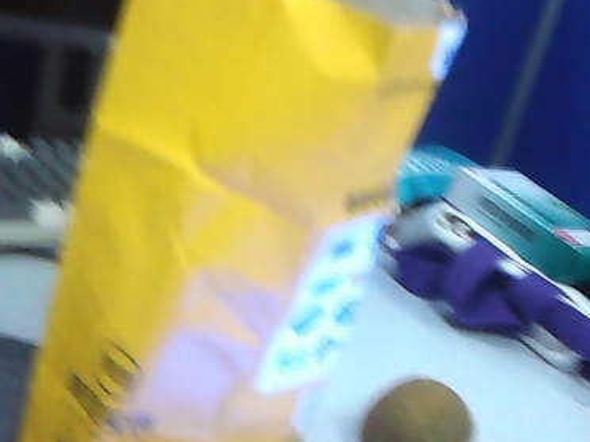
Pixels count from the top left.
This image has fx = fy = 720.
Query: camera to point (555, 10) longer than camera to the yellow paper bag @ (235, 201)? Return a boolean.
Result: True
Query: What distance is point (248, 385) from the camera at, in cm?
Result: About 29.6 cm from the camera.
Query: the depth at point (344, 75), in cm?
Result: Maybe 23.3 cm.
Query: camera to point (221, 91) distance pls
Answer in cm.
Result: About 24.7 cm from the camera.
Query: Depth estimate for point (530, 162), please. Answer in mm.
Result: Close to 1016 mm.
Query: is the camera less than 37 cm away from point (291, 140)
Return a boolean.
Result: True
